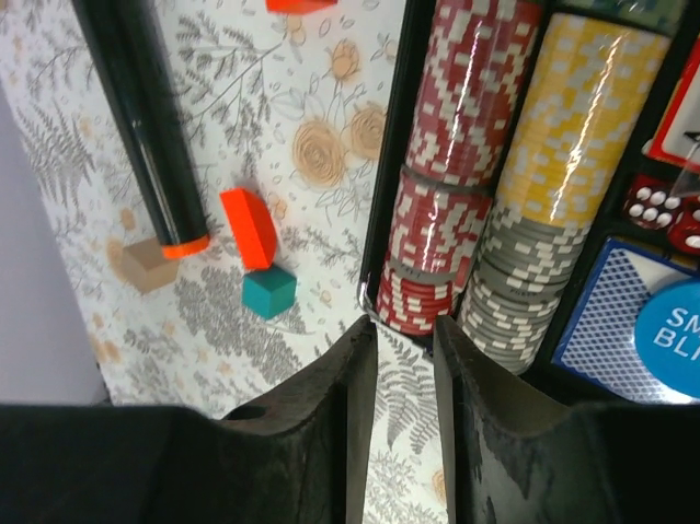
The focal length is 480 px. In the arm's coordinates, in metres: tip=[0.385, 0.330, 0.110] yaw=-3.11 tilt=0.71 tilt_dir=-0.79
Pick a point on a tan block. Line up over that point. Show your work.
Tan block: at (149, 270)
Spot straight below the gripper: (479, 265)
Error right in the image ≈ -0.282 m
Error up in the image ≈ -0.065 m
Image right, in the arm's axes = (cos(yaw), sin(yaw)) = (cos(-3.11), sin(-3.11)) = (-1.000, -0.032)
Image up, in the arm's axes = (-sin(yaw), cos(yaw)) = (0.032, -1.000)
Move = error right × image right + error up × image up = -0.282 × (-1.000, -0.032) + (-0.065) × (0.032, -1.000) = (0.280, 0.074) m
Goal = tip + move = (0.385, 0.330) + (0.280, 0.074) = (0.665, 0.404) m
Length of the move = √(0.280² + 0.074²) = 0.290 m
Lined up before the move (within 0.02 m)? 0.290 ≥ 0.02, so no
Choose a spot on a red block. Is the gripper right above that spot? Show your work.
Red block: at (247, 210)
Spot straight below the gripper: (479, 265)
Error right in the image ≈ -0.171 m
Error up in the image ≈ -0.005 m (measured parallel to the ground, though from here the point appears above the landing spot)
Image right, in the arm's axes = (cos(yaw), sin(yaw)) = (cos(-3.11), sin(-3.11)) = (-1.000, -0.032)
Image up, in the arm's axes = (-sin(yaw), cos(yaw)) = (0.032, -1.000)
Move = error right × image right + error up × image up = -0.171 × (-1.000, -0.032) + (-0.005) × (0.032, -1.000) = (0.171, 0.010) m
Goal = tip + move = (0.385, 0.330) + (0.171, 0.010) = (0.556, 0.340) m
Length of the move = √(0.171² + 0.010²) = 0.171 m
Lined up (within 0.02 m)? 0.171 ≥ 0.02, so no
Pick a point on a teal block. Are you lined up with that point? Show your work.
Teal block: at (268, 284)
Spot straight below the gripper: (479, 265)
Error right in the image ≈ -0.156 m
Error up in the image ≈ -0.052 m
Image right, in the arm's axes = (cos(yaw), sin(yaw)) = (cos(-3.11), sin(-3.11)) = (-1.000, -0.032)
Image up, in the arm's axes = (-sin(yaw), cos(yaw)) = (0.032, -1.000)
Move = error right × image right + error up × image up = -0.156 × (-1.000, -0.032) + (-0.052) × (0.032, -1.000) = (0.154, 0.057) m
Goal = tip + move = (0.385, 0.330) + (0.154, 0.057) = (0.539, 0.387) m
Length of the move = √(0.154² + 0.057²) = 0.164 m
Lined up (within 0.02 m)? 0.164 ≥ 0.02, so no
